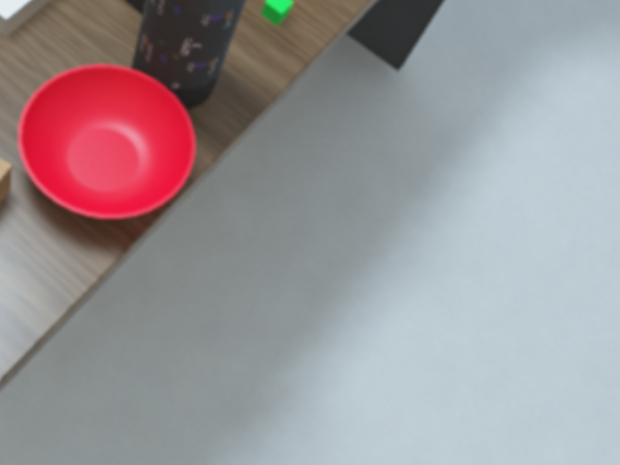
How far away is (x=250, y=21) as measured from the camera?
102.3cm

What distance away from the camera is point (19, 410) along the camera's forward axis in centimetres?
138.5

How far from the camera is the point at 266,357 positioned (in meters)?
1.53

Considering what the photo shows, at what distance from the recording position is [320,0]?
106.2 centimetres

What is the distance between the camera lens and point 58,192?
85.1cm
